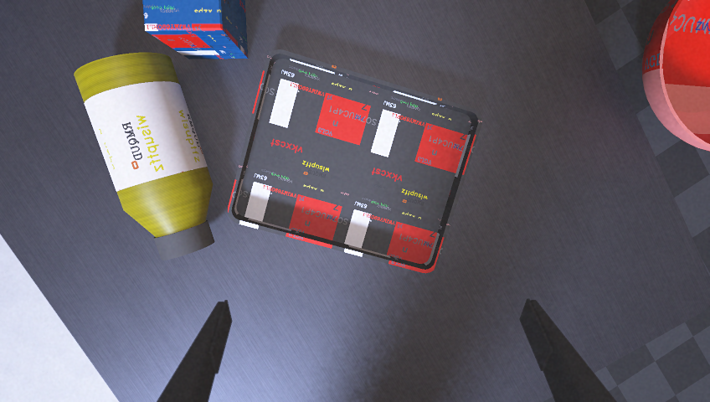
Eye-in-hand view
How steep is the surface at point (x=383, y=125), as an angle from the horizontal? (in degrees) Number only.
0
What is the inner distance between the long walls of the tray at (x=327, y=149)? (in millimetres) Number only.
99
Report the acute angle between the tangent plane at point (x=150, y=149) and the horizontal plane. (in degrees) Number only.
18
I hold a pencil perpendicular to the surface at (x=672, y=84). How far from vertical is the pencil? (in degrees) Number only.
0
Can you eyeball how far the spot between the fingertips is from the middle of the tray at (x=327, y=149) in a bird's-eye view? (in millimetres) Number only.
44
